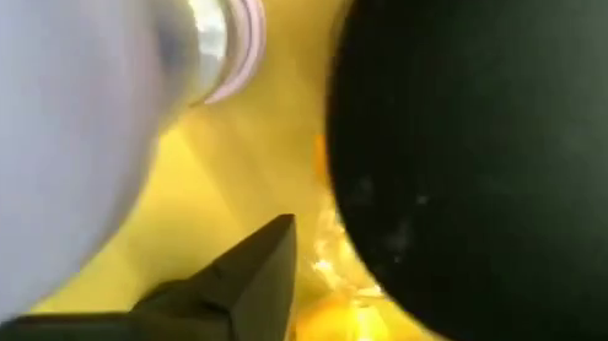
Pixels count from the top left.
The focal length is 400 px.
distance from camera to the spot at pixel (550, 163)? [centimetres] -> Approximately 3.3 centimetres.
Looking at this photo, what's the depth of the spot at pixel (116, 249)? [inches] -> Depth: 5.9 inches.
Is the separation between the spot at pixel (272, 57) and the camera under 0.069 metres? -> No.
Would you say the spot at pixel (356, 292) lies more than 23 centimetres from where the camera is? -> No.
